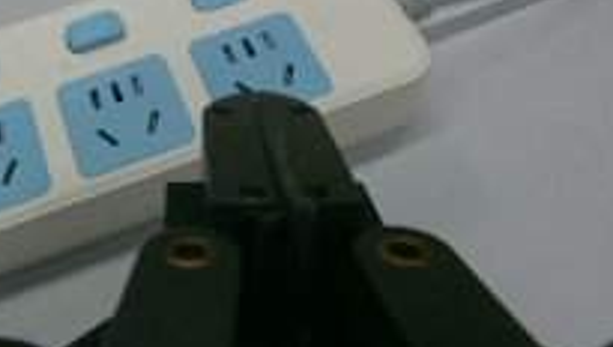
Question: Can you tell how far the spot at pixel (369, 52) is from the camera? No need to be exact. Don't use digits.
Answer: twenty centimetres

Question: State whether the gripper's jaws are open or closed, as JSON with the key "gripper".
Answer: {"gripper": "closed"}

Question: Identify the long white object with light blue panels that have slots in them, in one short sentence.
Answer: It is a power strip.

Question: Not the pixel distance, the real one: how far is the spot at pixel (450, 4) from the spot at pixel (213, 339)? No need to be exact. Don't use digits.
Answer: twenty centimetres

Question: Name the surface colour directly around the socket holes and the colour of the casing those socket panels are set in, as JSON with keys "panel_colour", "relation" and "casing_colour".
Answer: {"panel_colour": "light blue", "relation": "set in", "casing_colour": "white"}

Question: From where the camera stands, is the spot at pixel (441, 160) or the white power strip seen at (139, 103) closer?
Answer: the white power strip seen at (139, 103)

